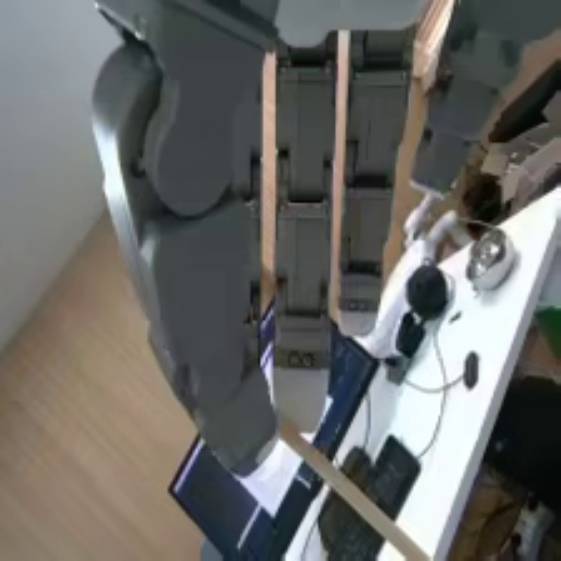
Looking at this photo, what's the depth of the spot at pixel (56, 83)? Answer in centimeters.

161.8 centimeters, roughly.

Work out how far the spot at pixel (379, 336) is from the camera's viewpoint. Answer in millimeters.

Depth: 1006 millimeters.

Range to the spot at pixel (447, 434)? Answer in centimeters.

The depth is 65.7 centimeters.

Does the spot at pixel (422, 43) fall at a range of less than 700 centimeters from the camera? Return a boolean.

True

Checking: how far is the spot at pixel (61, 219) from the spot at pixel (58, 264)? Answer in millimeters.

Close to 352 millimeters.

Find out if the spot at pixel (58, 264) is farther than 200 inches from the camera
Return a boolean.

False

